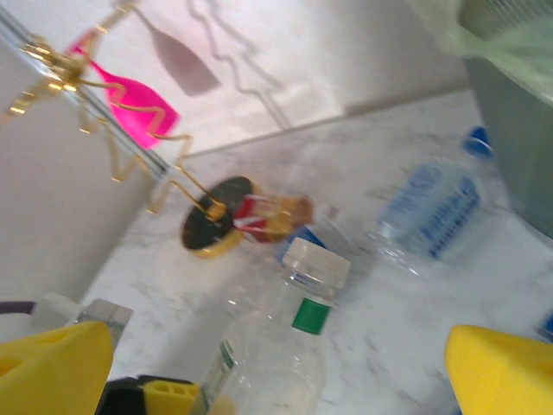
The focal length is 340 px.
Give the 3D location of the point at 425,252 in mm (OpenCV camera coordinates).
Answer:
(134, 38, 304)

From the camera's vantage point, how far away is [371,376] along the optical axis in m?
0.293

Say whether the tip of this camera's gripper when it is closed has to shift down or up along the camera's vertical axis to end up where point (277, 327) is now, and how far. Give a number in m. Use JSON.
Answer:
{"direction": "down", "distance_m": 0.032}

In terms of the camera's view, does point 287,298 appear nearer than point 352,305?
Yes

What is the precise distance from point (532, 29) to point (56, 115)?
825 millimetres

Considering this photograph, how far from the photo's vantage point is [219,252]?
509mm

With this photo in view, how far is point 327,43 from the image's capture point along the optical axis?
46.9cm

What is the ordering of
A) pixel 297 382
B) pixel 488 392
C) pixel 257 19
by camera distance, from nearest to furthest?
pixel 488 392 < pixel 297 382 < pixel 257 19

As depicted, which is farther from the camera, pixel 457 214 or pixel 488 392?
pixel 457 214

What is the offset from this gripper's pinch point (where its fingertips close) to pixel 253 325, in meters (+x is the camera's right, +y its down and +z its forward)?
(-0.014, 0.032, 0.109)

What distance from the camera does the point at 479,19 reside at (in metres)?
0.141

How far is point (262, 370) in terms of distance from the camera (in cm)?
19.0

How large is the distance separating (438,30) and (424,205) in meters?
0.168

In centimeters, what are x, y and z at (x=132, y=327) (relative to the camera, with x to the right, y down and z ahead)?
(-22.2, 18.1, 52.2)

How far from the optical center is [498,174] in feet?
1.130

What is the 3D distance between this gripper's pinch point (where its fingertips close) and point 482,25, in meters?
0.152

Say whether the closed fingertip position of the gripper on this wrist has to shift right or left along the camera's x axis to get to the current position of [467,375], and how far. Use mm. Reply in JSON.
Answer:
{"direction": "right", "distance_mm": 47}

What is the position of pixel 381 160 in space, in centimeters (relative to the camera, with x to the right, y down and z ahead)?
(13.9, -6.6, 45.0)

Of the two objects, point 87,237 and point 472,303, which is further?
point 87,237

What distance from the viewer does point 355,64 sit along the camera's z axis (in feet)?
1.580

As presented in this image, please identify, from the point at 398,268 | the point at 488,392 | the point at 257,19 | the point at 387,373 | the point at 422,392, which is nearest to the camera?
the point at 488,392

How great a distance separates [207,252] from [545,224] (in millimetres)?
401

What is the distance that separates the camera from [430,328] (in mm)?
290

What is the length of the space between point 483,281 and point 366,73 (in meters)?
0.329

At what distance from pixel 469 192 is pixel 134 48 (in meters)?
0.576

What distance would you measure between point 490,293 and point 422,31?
32.0 cm

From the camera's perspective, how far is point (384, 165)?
440mm
